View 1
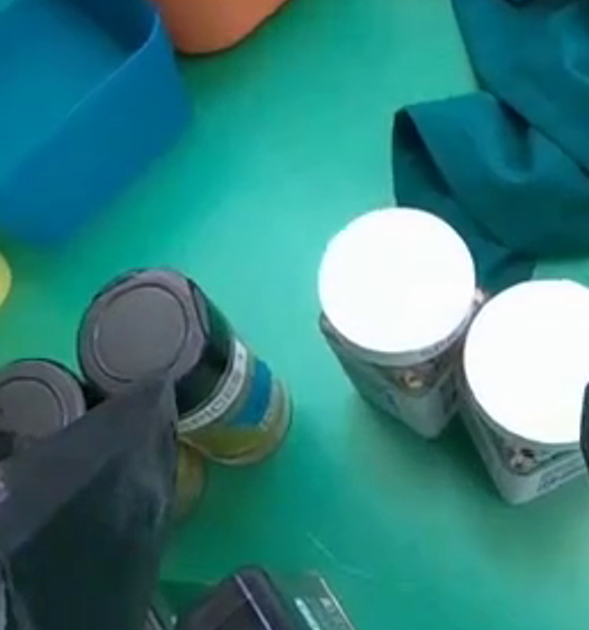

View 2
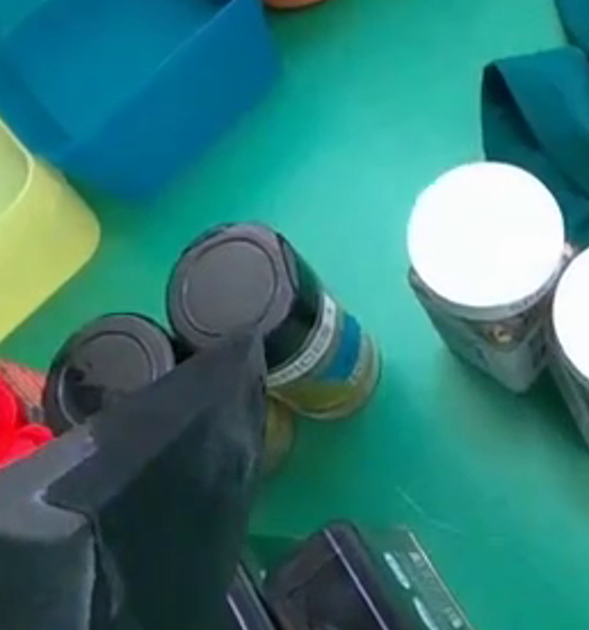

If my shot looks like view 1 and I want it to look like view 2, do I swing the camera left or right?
left
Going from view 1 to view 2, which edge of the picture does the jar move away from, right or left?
left
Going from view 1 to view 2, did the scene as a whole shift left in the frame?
no
